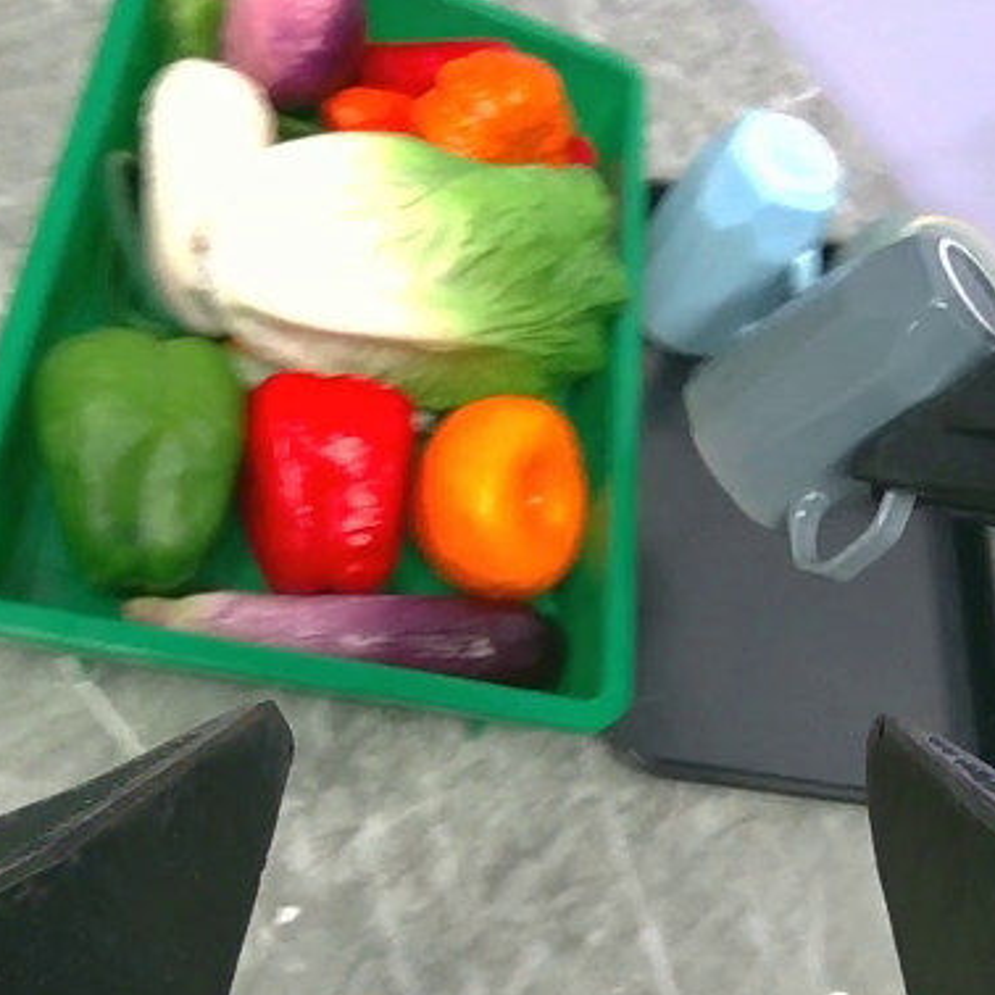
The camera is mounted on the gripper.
> With respect to the image's vertical axis, is the red pepper at (332,440) displaced down or up from the black tray at (769,664)?
up
> is the red pepper at (332,440) more than 100 mm across
True or false?
false
> Which side of the image would the black tray at (769,664) move toward on its way to the green pepper at (138,409), the left or the right?
left
